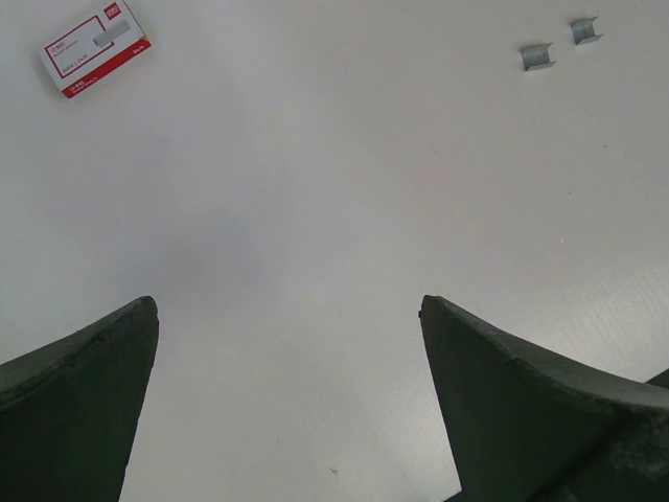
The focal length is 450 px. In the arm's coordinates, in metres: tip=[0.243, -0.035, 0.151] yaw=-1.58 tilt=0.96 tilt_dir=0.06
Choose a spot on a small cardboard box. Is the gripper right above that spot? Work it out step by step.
Small cardboard box: pixel (96, 46)
Spot straight below the gripper: (313, 298)
Error right in the picture ≈ -0.145 m
Error up in the picture ≈ 0.168 m
Picture right, in the arm's axes = (cos(yaw), sin(yaw)) = (cos(-1.58), sin(-1.58)) = (-0.009, -1.000)
Picture up, in the arm's axes = (-sin(yaw), cos(yaw)) = (1.000, -0.009)
Move = error right × picture right + error up × picture up = -0.145 × (-0.009, -1.000) + 0.168 × (1.000, -0.009) = (0.169, 0.143) m
New position = tip + move = (0.243, -0.035) + (0.169, 0.143) = (0.412, 0.108) m
Distance to move = √(0.169² + 0.143²) = 0.221 m
Lined up (within 0.02 m)? 0.221 ≥ 0.02, so no
